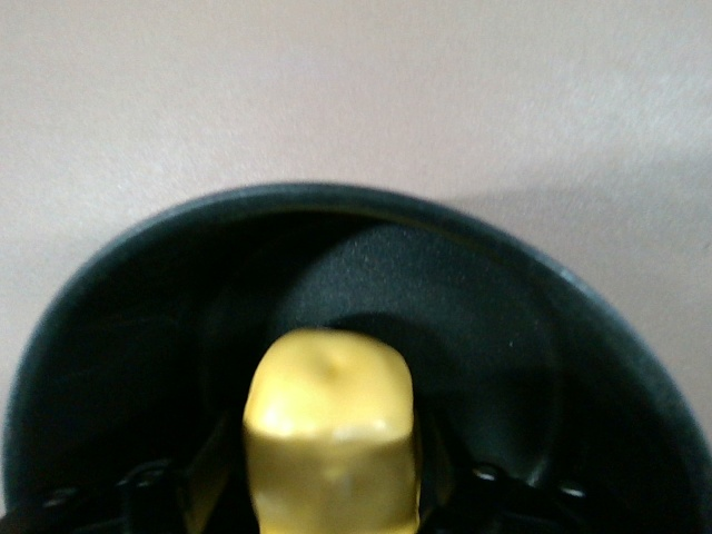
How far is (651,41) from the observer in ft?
0.465

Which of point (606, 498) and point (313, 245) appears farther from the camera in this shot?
point (313, 245)

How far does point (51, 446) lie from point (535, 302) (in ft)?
0.509

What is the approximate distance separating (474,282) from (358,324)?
0.153ft

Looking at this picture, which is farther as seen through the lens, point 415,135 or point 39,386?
point 415,135

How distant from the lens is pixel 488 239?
78 millimetres

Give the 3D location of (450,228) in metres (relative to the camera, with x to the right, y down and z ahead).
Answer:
(0.017, -0.007, 0.079)

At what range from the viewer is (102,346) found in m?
0.123

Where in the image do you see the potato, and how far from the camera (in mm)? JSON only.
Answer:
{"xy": [330, 428], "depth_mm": 127}

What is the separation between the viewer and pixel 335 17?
0.158 m

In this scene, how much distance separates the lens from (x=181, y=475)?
115 millimetres

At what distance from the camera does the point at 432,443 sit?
0.142 m

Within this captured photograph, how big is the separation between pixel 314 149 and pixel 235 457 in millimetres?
115

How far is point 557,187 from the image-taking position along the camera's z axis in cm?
15.3

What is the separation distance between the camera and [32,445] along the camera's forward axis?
4.37 inches

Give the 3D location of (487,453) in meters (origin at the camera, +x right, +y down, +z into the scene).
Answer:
(0.051, 0.073, 0.170)

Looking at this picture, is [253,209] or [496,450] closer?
[253,209]

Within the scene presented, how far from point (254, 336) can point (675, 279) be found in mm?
160
